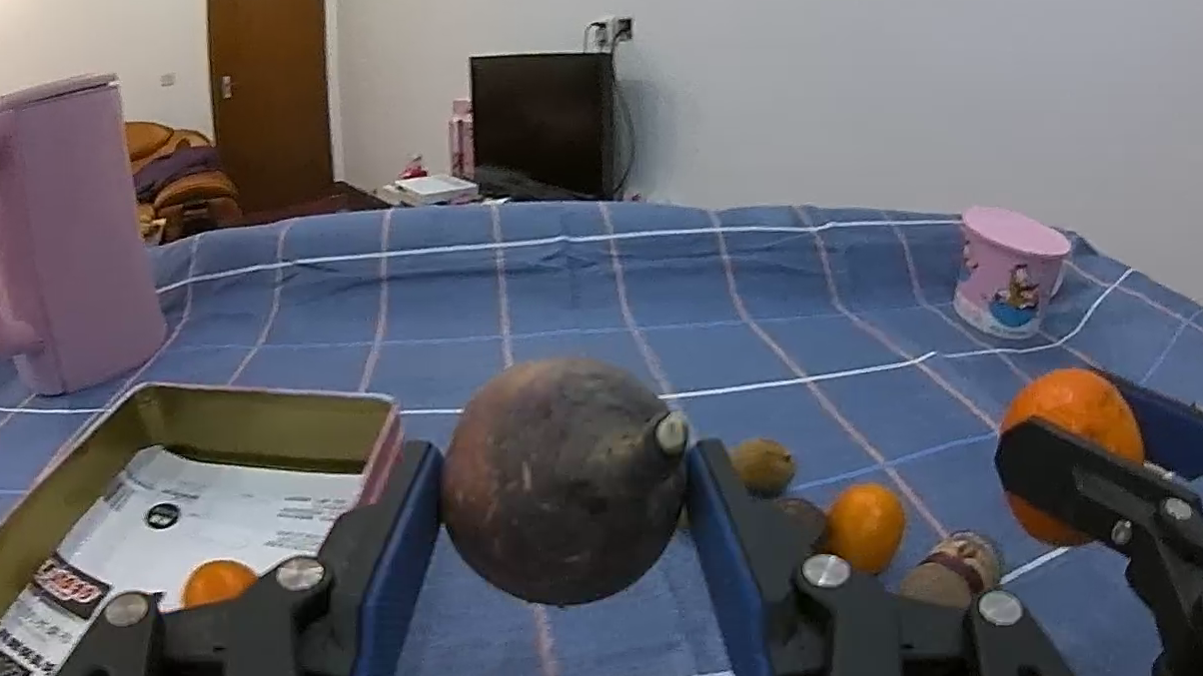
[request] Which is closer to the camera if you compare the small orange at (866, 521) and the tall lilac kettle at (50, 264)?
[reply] the small orange
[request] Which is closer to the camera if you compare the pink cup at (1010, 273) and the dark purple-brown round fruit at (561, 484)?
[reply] the dark purple-brown round fruit
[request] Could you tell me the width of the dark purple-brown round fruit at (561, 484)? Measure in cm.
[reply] 4.4 cm
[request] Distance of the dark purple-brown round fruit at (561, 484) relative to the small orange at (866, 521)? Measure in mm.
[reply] 170 mm
